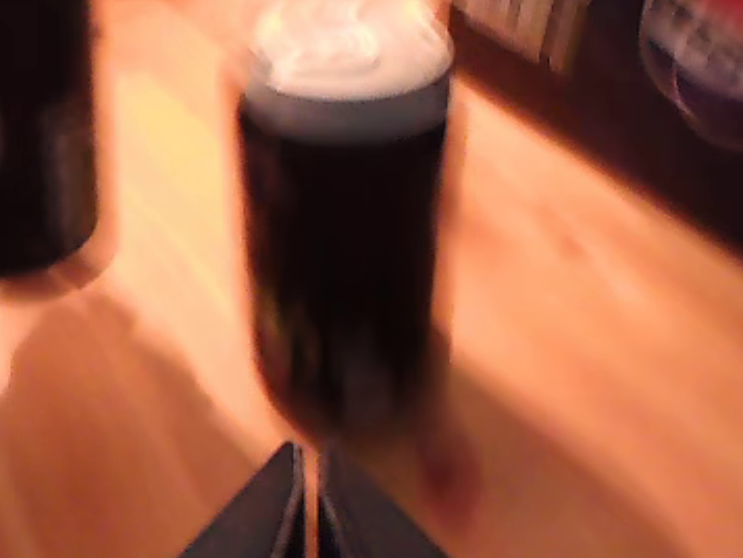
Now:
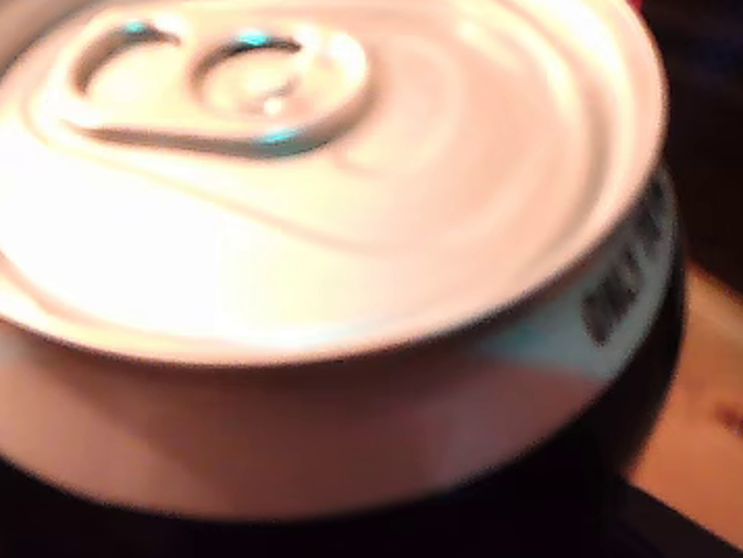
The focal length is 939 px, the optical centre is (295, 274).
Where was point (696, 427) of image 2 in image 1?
out of view
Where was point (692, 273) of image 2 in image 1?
out of view
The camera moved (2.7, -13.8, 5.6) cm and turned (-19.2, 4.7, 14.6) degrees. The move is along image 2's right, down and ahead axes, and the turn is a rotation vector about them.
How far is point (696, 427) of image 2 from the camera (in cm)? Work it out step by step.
In image 1: out of view, so can't triangulate
Estimated depth ≈ 24.2 cm
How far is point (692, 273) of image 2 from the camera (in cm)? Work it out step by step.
In image 1: out of view, so can't triangulate
Estimated depth ≈ 26.7 cm
